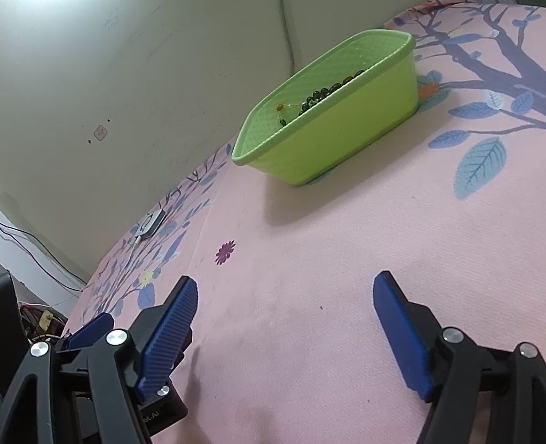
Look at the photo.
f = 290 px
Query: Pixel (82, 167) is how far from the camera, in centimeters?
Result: 56.3 centimeters
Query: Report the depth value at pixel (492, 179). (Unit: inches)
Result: 4.5 inches
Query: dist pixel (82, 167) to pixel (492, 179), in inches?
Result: 28.5 inches
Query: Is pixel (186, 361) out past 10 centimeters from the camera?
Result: yes
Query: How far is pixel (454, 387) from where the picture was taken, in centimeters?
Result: 5.1 centimeters
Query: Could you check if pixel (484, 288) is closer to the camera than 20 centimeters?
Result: yes
